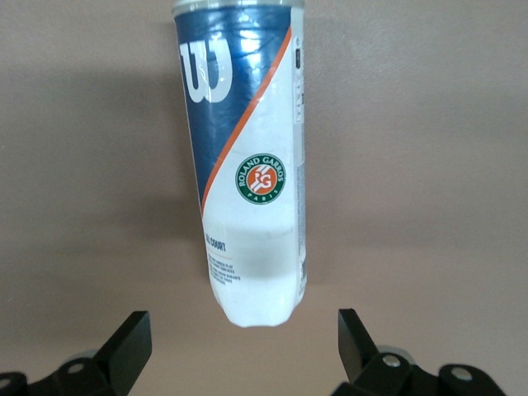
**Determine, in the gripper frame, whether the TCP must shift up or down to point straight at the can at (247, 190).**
Up.

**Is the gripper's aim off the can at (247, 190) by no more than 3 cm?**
No.

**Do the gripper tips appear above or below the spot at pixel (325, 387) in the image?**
Above.

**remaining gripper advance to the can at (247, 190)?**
Approx. 3.0 cm.

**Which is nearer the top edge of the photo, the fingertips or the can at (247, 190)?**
The can at (247, 190).

